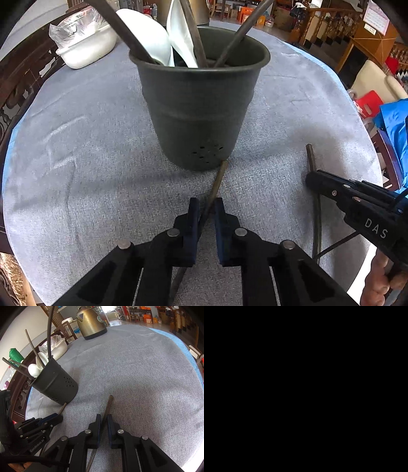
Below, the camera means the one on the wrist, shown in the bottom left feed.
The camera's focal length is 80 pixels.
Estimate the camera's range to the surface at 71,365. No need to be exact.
around 256 millimetres
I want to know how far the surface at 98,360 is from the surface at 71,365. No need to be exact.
around 115 millimetres
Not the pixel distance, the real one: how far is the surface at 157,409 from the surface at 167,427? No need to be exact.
around 33 millimetres
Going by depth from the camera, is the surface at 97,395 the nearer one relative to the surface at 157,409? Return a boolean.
false
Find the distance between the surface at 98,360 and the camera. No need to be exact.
around 207 millimetres
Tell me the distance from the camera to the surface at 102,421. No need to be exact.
around 123 millimetres
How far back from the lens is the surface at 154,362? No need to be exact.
around 139 millimetres
